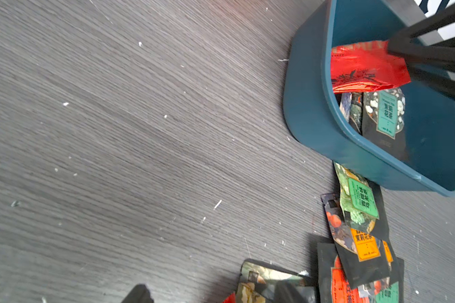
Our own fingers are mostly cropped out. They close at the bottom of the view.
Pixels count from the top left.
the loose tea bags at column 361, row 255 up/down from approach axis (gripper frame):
Down 9.0 centimetres.
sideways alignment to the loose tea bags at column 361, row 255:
Right 15.8 centimetres.
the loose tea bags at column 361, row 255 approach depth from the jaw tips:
11.0 centimetres.
